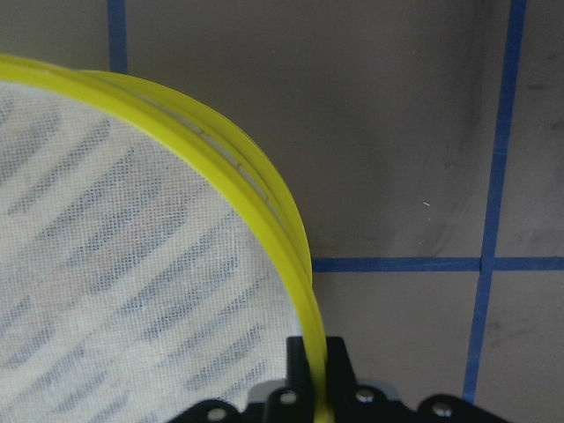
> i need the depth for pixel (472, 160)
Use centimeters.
26.6 centimeters
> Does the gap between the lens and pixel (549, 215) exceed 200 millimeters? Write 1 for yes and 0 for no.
1
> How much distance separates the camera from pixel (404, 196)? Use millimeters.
268 millimeters
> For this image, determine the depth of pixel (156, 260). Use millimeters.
153 millimeters
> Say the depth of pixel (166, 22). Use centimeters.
23.5 centimeters
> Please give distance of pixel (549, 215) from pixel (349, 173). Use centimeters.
14.4 centimeters
